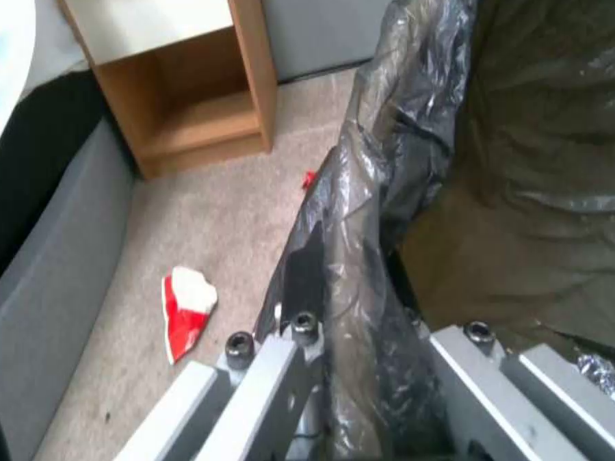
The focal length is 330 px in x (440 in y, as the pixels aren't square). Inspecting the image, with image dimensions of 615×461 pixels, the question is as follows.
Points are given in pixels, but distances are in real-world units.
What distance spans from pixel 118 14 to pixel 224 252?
1.538 feet

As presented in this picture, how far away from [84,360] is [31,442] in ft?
0.404

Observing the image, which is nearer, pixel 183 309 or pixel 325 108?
pixel 183 309

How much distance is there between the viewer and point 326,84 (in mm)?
1070

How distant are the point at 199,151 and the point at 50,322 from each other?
52.7 cm

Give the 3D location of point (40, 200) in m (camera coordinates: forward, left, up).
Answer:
(0.610, 0.492, 0.042)

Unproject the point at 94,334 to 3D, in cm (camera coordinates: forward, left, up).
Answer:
(66.3, 42.5, -15.6)

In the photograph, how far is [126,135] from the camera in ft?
2.991

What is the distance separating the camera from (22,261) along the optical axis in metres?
0.546

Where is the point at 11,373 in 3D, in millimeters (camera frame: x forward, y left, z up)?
(509, 456, -165)

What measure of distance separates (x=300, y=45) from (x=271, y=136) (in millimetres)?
328

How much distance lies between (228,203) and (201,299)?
22.7 centimetres

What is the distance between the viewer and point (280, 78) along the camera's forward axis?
1194 millimetres

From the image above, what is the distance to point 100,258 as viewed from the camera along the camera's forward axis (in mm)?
704

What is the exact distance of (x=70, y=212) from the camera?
64.6 centimetres

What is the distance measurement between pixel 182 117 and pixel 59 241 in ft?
1.779

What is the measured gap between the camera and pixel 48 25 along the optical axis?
2.200 feet

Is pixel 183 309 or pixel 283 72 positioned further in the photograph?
pixel 283 72

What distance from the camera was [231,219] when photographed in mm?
780

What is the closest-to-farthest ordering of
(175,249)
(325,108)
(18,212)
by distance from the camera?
(18,212)
(175,249)
(325,108)

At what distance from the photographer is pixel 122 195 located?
32.44 inches

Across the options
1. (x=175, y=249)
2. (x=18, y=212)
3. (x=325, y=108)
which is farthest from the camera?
(x=325, y=108)

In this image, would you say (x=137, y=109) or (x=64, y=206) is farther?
(x=137, y=109)
